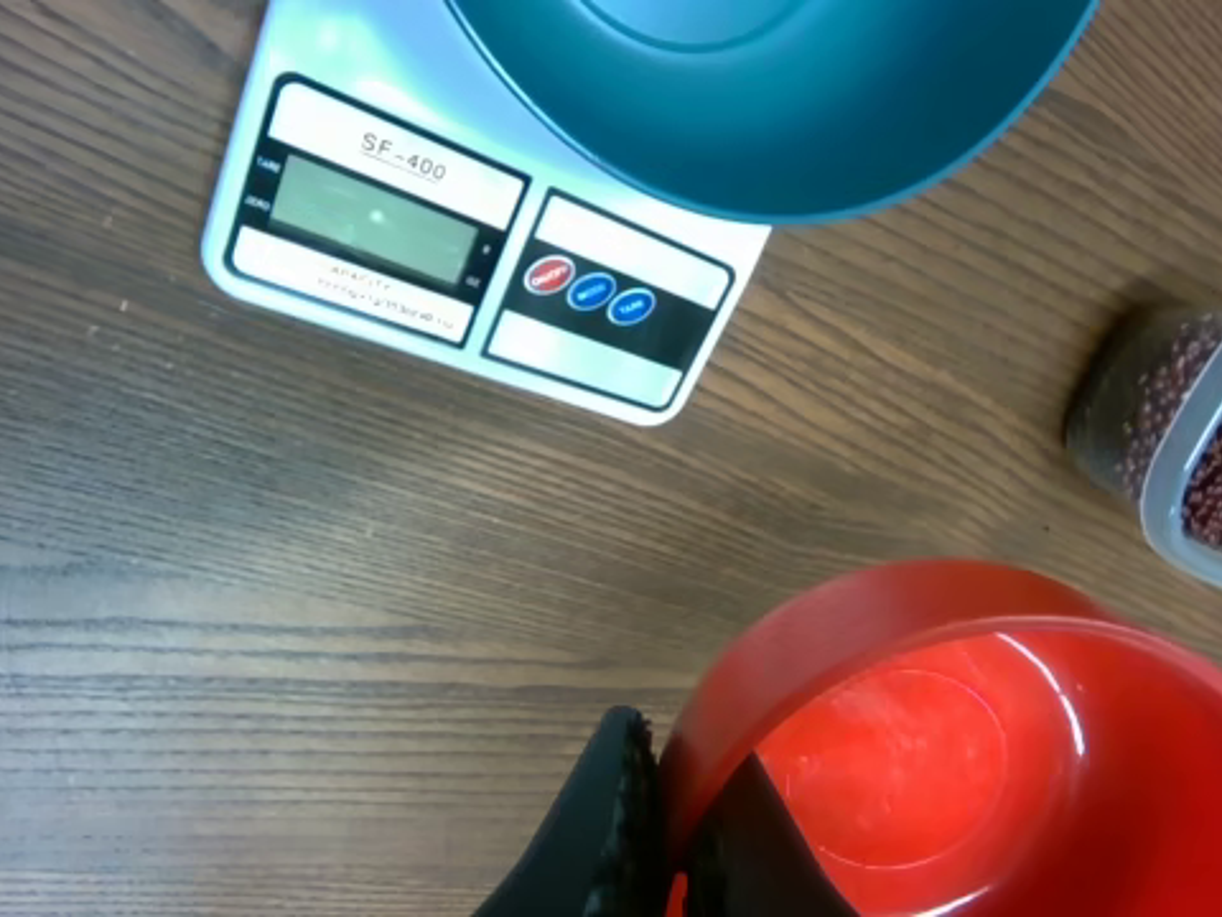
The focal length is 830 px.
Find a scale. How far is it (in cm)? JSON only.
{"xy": [418, 225], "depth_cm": 23.2}
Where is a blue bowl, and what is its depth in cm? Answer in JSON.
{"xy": [775, 110], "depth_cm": 22.1}
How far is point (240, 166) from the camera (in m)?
0.211
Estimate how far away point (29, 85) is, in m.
0.203
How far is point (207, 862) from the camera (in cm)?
30.4
